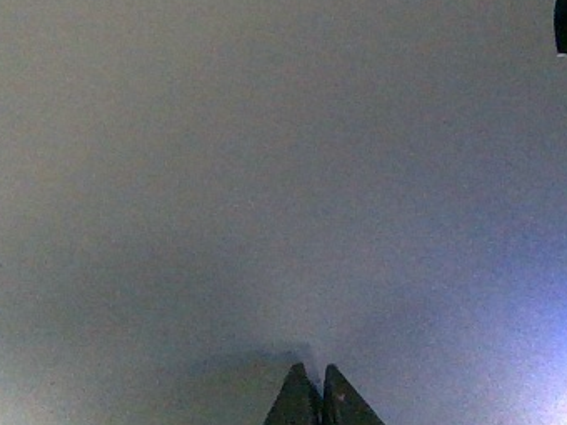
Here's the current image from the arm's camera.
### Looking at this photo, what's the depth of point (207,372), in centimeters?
In camera coordinates, point (207,372) has a depth of 10.1 centimeters.

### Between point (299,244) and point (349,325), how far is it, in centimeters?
Taking depth into account, point (349,325) and point (299,244) are 1.5 centimeters apart.

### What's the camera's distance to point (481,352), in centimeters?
Point (481,352) is at a depth of 10.5 centimeters.

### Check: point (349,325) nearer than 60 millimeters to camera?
no

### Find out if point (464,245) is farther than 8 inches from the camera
no

